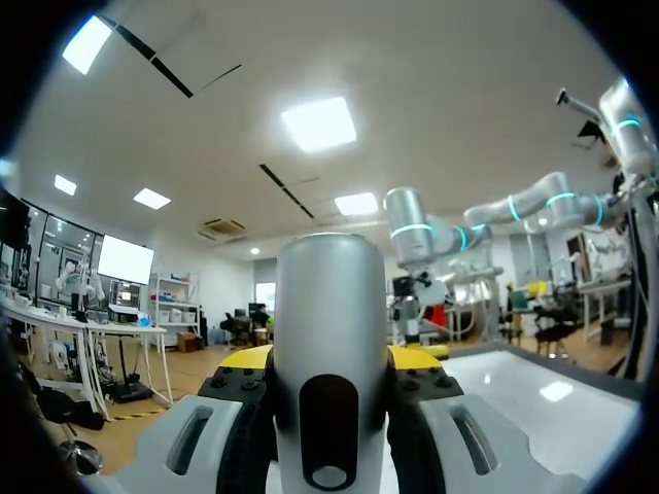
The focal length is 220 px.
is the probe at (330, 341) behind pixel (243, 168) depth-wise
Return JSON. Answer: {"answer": false}
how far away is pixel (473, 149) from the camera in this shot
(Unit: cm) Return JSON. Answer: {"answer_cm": 207.1}
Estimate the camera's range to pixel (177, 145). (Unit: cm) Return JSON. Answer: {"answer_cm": 176.7}
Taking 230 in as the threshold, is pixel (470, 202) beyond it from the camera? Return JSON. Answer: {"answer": false}
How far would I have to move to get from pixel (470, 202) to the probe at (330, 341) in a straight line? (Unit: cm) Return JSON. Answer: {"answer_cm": 414.7}
